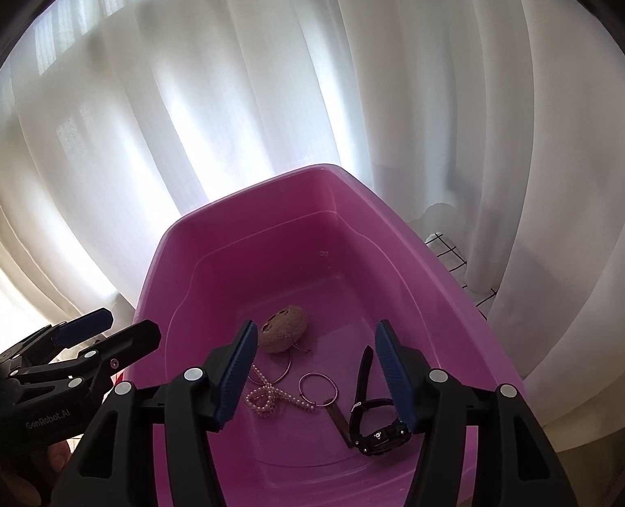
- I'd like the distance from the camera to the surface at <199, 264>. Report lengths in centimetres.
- Measured from the camera, the surface at <199, 264> is 33.2 cm away.
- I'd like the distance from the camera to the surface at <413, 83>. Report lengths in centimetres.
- Measured from the camera, the surface at <413, 83> is 23.7 cm away.
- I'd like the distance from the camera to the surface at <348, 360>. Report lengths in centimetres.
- Measured from the camera, the surface at <348, 360> is 31.2 cm away.
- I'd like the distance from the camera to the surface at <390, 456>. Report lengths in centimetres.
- Measured from the camera, the surface at <390, 456> is 20.8 cm away.
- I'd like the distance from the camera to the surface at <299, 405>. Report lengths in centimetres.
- Measured from the camera, the surface at <299, 405> is 28.0 cm away.
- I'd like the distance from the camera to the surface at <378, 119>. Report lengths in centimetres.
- Measured from the camera, the surface at <378, 119> is 27.8 cm away.
